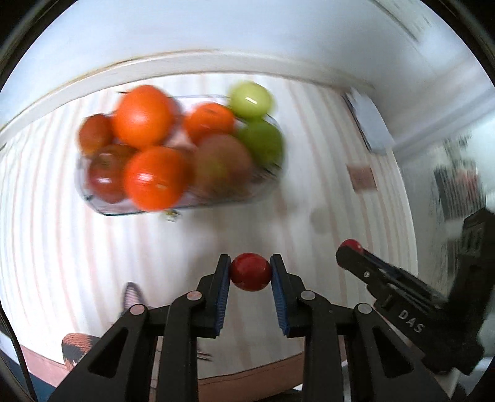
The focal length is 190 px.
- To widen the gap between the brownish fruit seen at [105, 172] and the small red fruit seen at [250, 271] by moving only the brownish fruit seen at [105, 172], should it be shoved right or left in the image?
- left
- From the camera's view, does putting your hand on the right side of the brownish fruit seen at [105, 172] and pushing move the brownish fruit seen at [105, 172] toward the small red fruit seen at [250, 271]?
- no
